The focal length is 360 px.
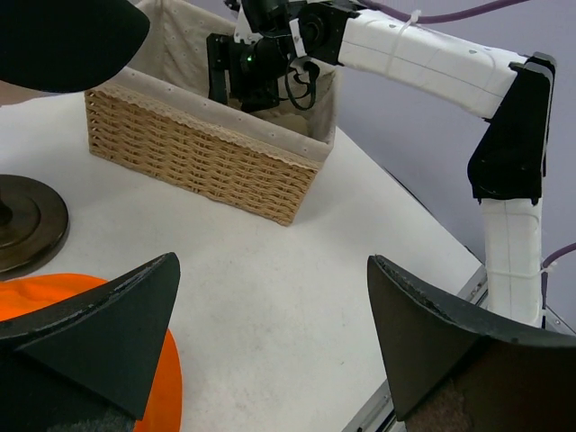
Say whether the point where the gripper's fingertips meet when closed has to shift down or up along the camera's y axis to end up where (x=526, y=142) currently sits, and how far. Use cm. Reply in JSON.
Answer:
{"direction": "up", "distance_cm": 9.0}

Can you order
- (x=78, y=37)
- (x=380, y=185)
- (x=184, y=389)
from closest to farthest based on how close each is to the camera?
(x=78, y=37), (x=184, y=389), (x=380, y=185)

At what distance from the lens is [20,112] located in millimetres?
563

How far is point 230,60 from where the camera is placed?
1.679 feet

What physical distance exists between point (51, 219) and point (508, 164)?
53.3 centimetres

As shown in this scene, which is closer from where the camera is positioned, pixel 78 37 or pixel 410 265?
pixel 78 37

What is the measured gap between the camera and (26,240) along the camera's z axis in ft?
1.39

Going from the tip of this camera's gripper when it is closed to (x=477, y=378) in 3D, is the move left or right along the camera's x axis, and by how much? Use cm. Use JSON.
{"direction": "right", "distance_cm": 4.0}

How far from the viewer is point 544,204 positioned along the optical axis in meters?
0.66

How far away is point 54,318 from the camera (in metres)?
0.08

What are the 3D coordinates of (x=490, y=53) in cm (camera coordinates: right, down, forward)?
(19.4, -15.8, 33.2)

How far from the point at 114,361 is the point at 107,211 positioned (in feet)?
1.54

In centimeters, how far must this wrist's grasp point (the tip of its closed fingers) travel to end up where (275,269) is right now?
40.3

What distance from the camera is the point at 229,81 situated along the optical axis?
54.2cm

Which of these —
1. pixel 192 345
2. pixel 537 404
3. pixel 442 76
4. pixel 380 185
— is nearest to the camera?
pixel 537 404

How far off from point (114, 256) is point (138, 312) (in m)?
0.41

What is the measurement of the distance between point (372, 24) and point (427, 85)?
0.290 feet

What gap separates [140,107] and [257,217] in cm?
24.4

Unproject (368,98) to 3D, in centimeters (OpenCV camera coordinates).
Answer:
(19.9, -29.3, 85.1)

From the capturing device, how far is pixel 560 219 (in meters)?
0.65

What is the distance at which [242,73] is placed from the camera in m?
0.51

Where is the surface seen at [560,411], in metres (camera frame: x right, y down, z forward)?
(0.039, 0.027, 0.049)

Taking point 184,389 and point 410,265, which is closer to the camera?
point 184,389

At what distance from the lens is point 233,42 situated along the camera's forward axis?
1.668 feet

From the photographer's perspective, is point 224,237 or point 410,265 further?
point 410,265

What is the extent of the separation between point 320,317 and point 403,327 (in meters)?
0.43

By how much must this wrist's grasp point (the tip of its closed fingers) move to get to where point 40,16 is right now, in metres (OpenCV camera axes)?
(-0.145, -0.141, 0.064)
